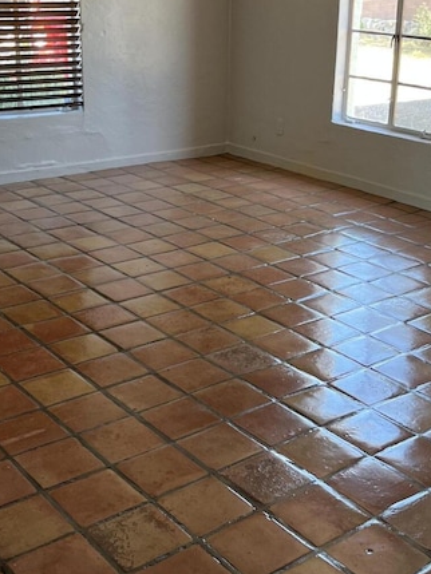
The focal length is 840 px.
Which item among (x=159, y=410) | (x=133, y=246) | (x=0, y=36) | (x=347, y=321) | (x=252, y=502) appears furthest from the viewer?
(x=0, y=36)

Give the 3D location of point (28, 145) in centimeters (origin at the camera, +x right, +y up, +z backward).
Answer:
(-141, 107, -637)

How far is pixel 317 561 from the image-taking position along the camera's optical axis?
8.05 feet

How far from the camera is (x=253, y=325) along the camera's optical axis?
4.00 m

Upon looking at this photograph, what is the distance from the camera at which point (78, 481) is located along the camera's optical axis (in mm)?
2817

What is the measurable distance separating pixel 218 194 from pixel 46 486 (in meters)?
3.68

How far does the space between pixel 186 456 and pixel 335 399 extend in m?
0.72

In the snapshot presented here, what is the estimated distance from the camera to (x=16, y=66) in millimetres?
6186

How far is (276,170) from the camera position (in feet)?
22.9

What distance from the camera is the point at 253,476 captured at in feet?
9.34

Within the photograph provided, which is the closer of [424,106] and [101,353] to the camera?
[101,353]

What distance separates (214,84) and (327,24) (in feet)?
4.34

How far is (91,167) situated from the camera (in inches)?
266

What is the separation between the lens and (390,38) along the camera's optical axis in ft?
19.6

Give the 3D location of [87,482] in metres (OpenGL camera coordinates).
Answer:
(-0.42, -0.64, -2.81)

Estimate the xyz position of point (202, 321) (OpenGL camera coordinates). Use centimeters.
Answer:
(-6, -16, -403)

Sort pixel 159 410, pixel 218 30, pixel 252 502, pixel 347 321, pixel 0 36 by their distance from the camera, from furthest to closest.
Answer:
pixel 218 30 → pixel 0 36 → pixel 347 321 → pixel 159 410 → pixel 252 502

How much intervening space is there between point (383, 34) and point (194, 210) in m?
1.92

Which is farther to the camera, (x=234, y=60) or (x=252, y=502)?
(x=234, y=60)

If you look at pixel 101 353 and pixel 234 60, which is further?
pixel 234 60

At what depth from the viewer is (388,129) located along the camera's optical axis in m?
6.17

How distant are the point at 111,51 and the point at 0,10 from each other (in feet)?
3.06

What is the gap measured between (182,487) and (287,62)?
471 cm
